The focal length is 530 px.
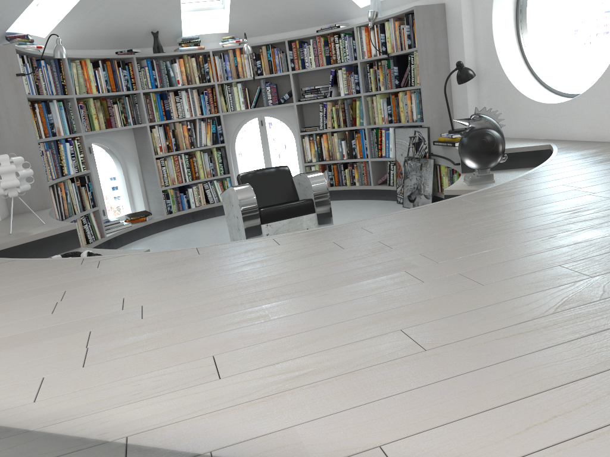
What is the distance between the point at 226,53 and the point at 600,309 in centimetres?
615

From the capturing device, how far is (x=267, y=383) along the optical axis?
119cm

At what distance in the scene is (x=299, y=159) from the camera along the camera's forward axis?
23.7 feet

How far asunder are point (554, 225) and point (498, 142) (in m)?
1.84

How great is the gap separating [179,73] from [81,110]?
136cm

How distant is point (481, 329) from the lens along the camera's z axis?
4.29 feet

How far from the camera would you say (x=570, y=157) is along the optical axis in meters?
3.49

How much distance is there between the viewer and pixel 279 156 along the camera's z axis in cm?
3225

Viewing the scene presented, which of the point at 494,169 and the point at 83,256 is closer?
the point at 83,256

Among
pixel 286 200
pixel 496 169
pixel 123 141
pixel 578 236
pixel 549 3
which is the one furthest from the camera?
pixel 549 3

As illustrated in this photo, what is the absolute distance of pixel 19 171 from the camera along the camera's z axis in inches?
139

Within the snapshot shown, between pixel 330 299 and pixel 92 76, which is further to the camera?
pixel 92 76

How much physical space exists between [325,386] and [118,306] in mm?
976

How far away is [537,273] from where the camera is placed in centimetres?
161

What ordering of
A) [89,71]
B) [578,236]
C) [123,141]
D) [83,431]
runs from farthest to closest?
1. [123,141]
2. [89,71]
3. [578,236]
4. [83,431]

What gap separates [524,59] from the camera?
4955mm

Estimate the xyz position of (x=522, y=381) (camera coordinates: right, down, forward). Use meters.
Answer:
(0.44, 0.34, 1.06)

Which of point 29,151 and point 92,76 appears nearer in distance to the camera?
point 29,151

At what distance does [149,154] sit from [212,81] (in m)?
1.19

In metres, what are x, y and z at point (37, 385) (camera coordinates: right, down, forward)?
(-0.68, 0.44, 1.34)

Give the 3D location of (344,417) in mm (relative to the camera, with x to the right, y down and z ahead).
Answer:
(77, 399, 1028)

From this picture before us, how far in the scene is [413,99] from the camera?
5.66 m

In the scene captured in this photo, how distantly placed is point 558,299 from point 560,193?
1.33 m
